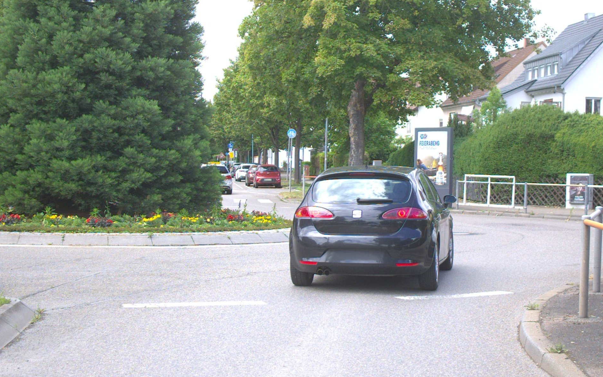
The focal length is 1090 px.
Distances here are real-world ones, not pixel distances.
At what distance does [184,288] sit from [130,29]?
1111 cm

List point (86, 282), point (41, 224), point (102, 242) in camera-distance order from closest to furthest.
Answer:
point (86, 282) → point (102, 242) → point (41, 224)

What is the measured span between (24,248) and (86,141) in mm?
4454

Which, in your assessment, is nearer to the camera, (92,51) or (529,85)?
(92,51)

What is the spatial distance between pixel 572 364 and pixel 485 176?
2642cm

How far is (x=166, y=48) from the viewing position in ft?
76.3

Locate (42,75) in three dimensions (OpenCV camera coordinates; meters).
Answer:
(-5.25, -2.28, 22.13)

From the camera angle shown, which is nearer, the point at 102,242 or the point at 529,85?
the point at 102,242

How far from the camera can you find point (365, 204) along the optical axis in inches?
474

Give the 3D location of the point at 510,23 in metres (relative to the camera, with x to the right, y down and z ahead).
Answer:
(9.04, -7.10, 47.27)

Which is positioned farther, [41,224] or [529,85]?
[529,85]

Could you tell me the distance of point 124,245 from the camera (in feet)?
62.5

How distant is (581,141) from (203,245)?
19032mm

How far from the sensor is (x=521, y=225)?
2768cm

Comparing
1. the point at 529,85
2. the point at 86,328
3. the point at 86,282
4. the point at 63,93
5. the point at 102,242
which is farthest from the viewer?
the point at 529,85

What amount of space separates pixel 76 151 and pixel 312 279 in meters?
10.4

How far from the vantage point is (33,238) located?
62.5 ft

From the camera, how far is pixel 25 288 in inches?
502

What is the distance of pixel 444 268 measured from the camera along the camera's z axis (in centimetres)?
1226

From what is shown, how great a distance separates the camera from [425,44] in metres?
43.5

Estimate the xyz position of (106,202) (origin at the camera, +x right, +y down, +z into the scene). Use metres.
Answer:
(-3.96, 0.29, 22.24)

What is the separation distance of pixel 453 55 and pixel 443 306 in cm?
3424

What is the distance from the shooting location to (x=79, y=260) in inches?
644
